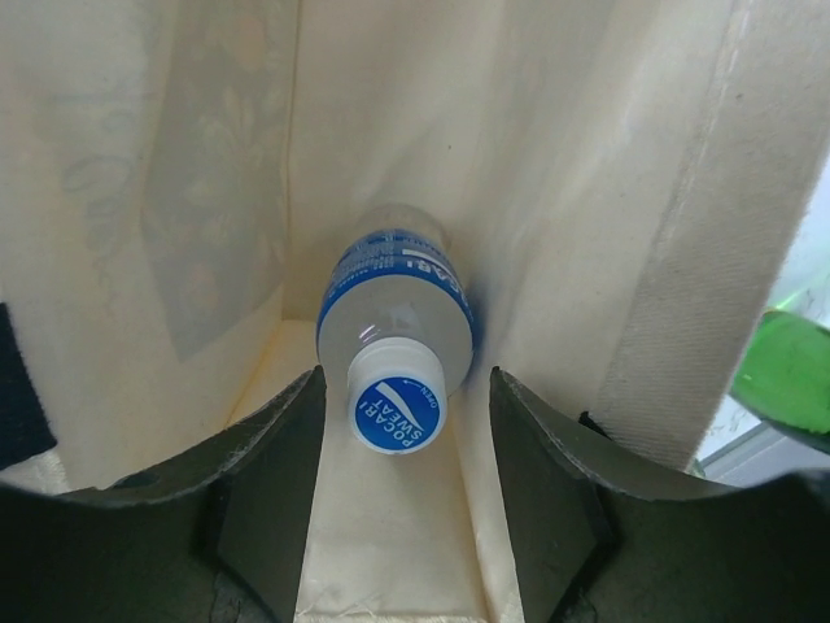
(1) If I tell the robot to shift its gripper leftward in the camera frame, will that help it reach the green-capped bottle at (782, 379)?
Solution: no
(2) Would it be false to say the green-capped bottle at (782, 379) is to the left of the Pocari Sweat bottle at (396, 318) from the camera's view?
Solution: yes
